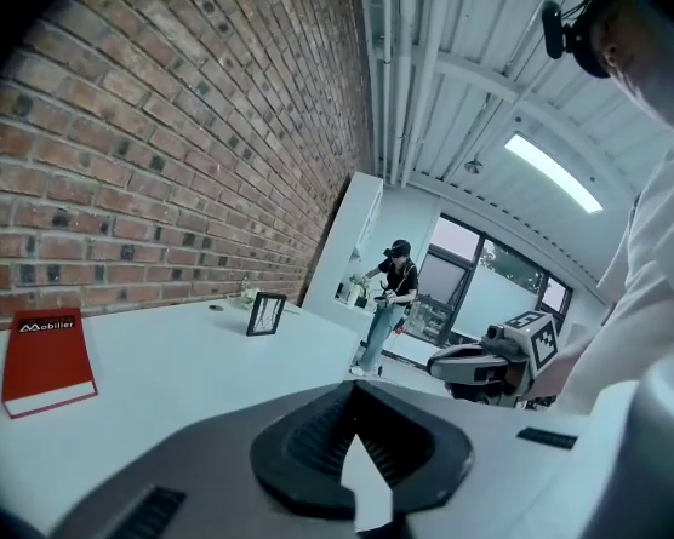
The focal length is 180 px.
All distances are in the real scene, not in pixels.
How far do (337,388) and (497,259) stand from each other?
3.83 meters

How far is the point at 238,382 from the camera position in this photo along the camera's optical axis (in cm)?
34.1

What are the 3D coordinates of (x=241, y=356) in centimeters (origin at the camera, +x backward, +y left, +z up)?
(-43.4, 26.0, -23.0)

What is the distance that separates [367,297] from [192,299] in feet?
4.78

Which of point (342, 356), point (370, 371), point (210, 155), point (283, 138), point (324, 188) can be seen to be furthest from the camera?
point (370, 371)

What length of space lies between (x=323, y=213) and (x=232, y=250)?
90.1 centimetres

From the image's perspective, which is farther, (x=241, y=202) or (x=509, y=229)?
(x=509, y=229)

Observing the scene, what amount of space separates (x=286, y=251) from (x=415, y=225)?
225.1 cm

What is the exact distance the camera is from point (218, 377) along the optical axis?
32.9 centimetres

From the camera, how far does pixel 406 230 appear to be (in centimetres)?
272.0

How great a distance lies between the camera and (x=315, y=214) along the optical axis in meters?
1.36

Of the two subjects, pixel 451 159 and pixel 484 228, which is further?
pixel 484 228

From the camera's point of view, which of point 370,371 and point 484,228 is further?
point 484,228

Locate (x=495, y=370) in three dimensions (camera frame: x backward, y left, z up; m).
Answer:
(-0.162, -0.199, -0.124)

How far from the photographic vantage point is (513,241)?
2.44 m

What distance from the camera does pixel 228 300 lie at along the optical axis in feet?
2.46

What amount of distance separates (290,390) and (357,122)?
1.78m

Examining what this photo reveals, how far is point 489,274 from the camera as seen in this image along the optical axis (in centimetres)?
261.7

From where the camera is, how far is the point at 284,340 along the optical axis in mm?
613

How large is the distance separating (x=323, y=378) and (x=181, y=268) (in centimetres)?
57.9

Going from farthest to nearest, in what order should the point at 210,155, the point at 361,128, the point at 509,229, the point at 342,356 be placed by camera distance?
1. the point at 509,229
2. the point at 361,128
3. the point at 342,356
4. the point at 210,155

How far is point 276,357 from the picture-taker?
496 millimetres

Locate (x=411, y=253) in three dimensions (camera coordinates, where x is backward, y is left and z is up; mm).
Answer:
(-2676, -1138, 256)
